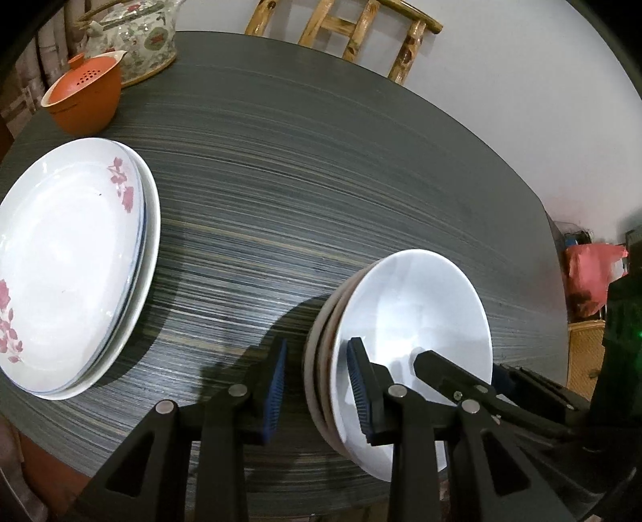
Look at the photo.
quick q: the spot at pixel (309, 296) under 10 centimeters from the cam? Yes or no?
no
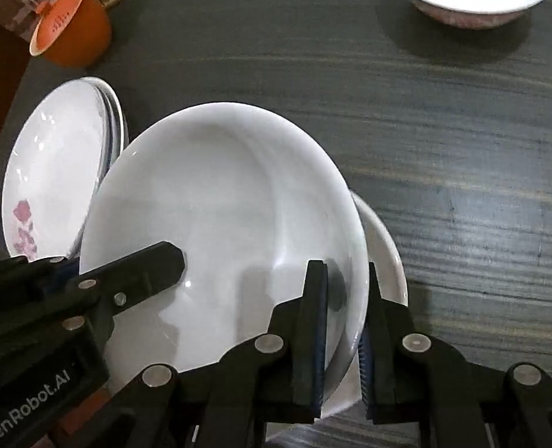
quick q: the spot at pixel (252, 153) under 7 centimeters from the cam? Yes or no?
no
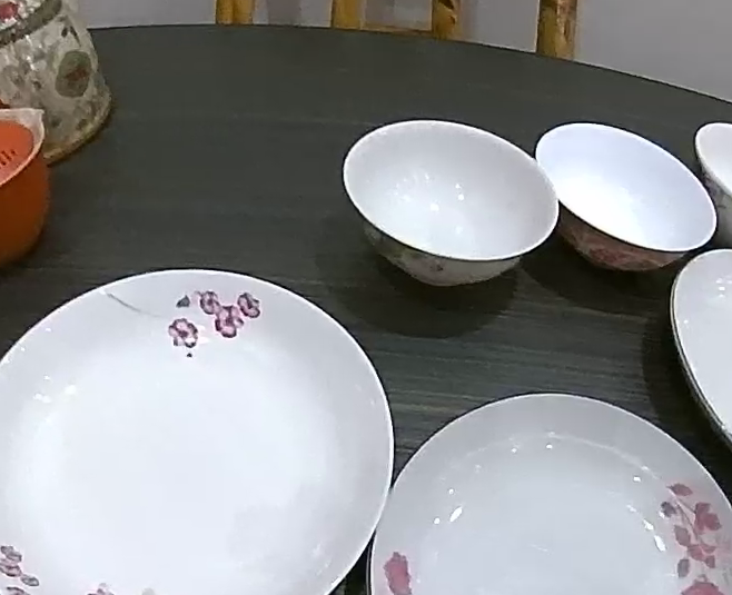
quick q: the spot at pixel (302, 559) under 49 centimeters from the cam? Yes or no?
yes
